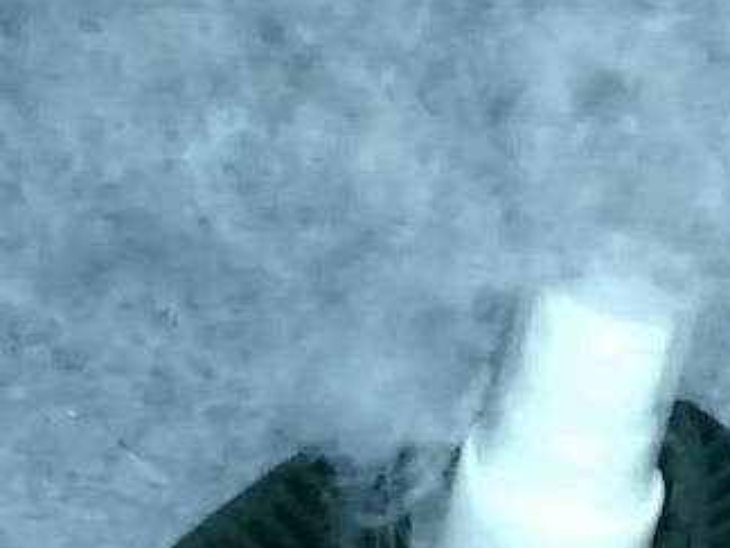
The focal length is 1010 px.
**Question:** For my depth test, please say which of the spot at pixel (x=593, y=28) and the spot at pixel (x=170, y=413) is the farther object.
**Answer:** spot at pixel (x=170, y=413)

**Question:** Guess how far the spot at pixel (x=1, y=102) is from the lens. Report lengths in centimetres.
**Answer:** 10.7

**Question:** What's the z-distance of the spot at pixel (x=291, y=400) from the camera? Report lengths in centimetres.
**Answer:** 11.9

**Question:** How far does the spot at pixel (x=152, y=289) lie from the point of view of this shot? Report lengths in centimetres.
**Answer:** 11.5

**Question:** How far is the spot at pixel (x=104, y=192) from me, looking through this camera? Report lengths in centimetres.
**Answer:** 11.0

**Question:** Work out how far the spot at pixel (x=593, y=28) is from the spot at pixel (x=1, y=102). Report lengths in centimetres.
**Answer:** 5.9

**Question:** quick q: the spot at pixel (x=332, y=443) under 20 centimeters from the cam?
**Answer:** Yes.

